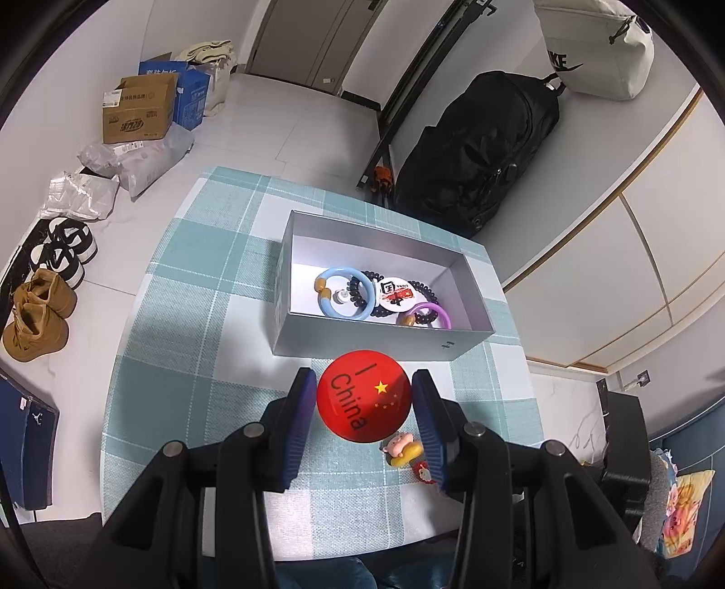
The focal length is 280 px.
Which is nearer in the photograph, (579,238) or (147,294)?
(147,294)

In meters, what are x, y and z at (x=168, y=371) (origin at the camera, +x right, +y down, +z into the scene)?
(-0.136, 0.044, 0.159)

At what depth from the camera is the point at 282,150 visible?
1.10 meters

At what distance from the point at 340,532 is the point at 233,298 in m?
0.20

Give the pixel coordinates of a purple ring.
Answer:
(431, 315)

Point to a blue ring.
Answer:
[338,295]

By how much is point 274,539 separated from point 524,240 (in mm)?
570

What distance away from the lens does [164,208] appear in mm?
693

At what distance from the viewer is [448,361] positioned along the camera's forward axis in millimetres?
275

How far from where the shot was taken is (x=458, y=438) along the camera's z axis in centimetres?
7.4

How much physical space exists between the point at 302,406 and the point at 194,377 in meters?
0.12

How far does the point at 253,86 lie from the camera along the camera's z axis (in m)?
1.44

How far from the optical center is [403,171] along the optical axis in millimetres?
639

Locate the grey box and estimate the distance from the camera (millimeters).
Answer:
[363,338], 196 millimeters

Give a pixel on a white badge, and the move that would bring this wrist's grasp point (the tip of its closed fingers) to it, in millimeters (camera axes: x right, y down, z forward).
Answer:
(395,295), offset (33, -48, 139)

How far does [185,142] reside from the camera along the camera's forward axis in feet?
2.56

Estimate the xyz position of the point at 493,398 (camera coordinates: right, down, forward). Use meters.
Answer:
(0.145, 0.099, 0.273)

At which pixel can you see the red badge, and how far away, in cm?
[363, 401], 11.1 cm

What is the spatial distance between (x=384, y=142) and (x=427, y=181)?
0.66 meters

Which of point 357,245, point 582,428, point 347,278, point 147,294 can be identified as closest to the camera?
point 147,294

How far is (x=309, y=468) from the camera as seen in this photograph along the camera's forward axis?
16.9 centimetres

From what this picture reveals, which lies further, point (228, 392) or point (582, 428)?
point (582, 428)
